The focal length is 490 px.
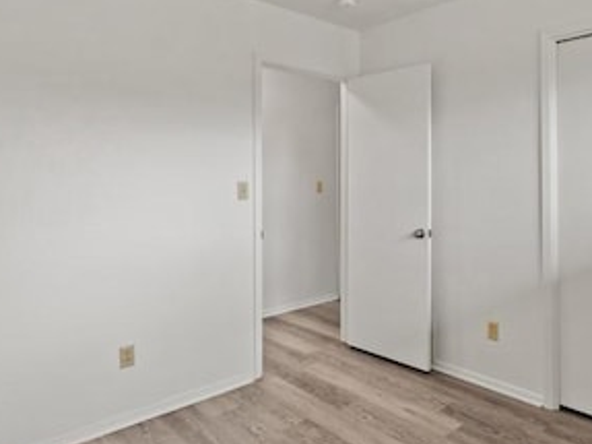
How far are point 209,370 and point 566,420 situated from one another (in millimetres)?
2047

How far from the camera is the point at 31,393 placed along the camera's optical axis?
2680mm

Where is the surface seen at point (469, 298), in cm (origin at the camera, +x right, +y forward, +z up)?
(112, 296, -48)

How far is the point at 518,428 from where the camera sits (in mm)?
2409

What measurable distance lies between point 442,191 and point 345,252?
997 mm

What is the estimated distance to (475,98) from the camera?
2.81m

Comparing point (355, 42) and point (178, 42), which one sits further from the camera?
point (355, 42)

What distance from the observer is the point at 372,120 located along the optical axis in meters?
3.44

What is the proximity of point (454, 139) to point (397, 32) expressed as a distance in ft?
3.11

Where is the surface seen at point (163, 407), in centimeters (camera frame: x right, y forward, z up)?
(-67, 303, -101)

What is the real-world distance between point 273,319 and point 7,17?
120 inches

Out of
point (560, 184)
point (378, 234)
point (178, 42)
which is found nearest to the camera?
point (560, 184)

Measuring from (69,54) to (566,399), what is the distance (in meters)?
3.14

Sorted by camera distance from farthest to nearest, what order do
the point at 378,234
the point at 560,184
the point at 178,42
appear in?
1. the point at 378,234
2. the point at 178,42
3. the point at 560,184

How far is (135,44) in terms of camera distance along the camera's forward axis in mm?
2815

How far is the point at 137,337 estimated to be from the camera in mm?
2945

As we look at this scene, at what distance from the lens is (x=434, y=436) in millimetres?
2429

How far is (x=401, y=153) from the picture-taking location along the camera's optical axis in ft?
10.6

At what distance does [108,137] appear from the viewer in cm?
279

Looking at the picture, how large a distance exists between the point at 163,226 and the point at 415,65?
73.7 inches

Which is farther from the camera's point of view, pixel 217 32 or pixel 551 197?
pixel 217 32

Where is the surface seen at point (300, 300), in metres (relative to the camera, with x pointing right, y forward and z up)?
(0.12, 5.00, -0.75)

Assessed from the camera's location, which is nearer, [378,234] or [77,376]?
[77,376]
